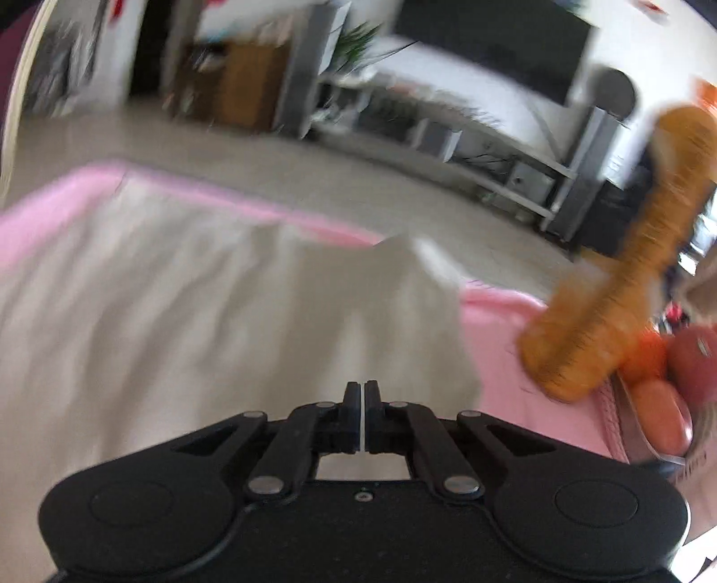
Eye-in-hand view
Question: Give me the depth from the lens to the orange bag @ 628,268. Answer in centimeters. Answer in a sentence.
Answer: The camera is separated from the orange bag @ 628,268 by 18.8 cm.

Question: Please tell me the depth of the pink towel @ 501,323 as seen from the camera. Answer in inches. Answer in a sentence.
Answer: The distance between the lens and the pink towel @ 501,323 is 11.2 in.

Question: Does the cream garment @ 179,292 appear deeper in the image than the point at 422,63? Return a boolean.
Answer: false

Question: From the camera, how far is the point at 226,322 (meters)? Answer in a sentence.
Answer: From the lens, the point at 226,322 is about 0.208 m away.

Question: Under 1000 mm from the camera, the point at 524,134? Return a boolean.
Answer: false

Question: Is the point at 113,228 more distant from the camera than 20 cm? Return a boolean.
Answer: true

